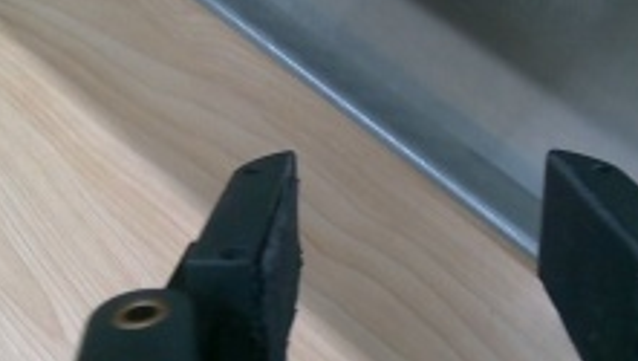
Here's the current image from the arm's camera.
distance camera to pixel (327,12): 351 millimetres
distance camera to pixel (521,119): 315 millimetres
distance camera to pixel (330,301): 287 millimetres
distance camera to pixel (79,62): 352 millimetres
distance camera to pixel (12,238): 313 millimetres
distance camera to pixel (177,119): 332 millimetres
